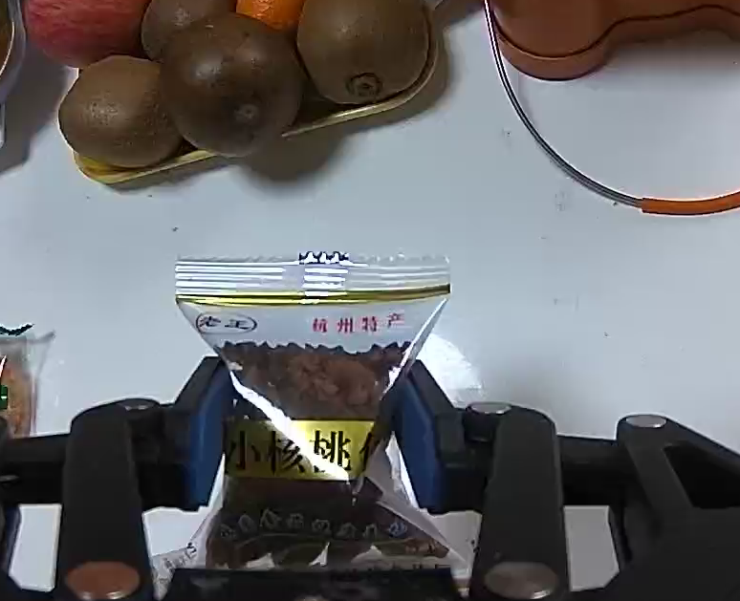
Q1. Guess how far the point at pixel column 652, row 25 is from the lens. Give it in m. Number only.
A1. 0.270

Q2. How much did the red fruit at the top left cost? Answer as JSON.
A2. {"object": "red fruit", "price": null, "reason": "The photo doesn't show a price, so I can't tell."}

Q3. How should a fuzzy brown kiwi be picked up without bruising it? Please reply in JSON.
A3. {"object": "kiwi", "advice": "Close the grip slowly around its middle, use only light pressure, and lift it gently so the soft flesh isn't bruised."}

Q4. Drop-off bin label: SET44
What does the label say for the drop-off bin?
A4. The drop-off bin's label is SET44.

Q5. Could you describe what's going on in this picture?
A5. A black gripper with blue pads is holding a small sealed snack packet with Chinese writing over a white surface. Behind it is a yellow-edged tray of fruit, and a reddish-brown object and a thin curved cord or tube are at the upper right.

Q6. What is the direct line distance between the fruit tray at pixel column 325, row 118 and the spot at column 154, row 434 in m? Number only.
A6. 0.221

Q7. Can you tell me which is farther away, the fruit tray at pixel column 325, row 118 or the spot at column 154, row 434?
A7. fruit tray at pixel column 325, row 118

